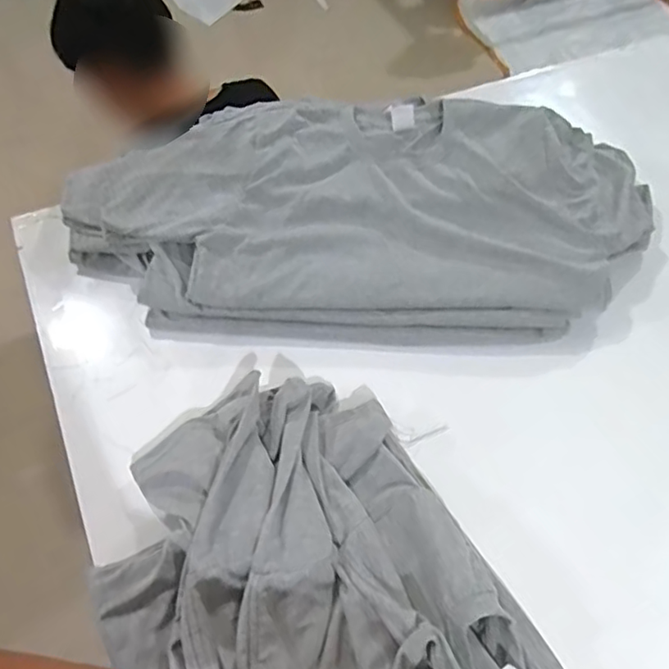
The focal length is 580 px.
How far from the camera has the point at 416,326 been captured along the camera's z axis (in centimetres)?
70.9

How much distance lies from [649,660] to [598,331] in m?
0.370

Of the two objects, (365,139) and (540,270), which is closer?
(540,270)

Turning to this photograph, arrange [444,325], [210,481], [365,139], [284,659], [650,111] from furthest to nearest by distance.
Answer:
[650,111] > [365,139] > [444,325] > [210,481] > [284,659]

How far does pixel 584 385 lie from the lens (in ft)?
2.326

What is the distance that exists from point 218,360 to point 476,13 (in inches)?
95.61

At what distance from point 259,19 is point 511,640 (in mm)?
2701

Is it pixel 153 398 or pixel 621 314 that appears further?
pixel 621 314

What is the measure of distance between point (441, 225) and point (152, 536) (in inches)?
19.46

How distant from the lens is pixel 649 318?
2.503ft

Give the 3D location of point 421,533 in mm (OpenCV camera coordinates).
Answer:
(85, 193, 559)

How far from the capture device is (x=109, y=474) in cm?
61.4

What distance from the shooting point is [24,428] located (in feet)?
5.018

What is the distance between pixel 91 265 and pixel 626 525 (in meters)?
0.719

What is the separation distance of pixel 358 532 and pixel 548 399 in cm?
29.5

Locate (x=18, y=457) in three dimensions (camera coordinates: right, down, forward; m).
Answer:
(-0.834, 0.323, 1.516)

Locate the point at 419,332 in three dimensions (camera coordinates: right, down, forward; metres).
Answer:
(0.104, -0.002, 0.710)

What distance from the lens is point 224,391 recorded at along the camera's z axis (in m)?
0.680

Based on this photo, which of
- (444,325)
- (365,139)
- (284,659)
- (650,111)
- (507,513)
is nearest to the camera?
(284,659)

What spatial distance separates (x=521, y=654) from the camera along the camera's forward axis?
513mm

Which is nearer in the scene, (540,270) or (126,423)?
(126,423)

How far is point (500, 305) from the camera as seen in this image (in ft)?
2.338

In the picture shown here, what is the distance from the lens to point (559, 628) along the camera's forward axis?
580 millimetres
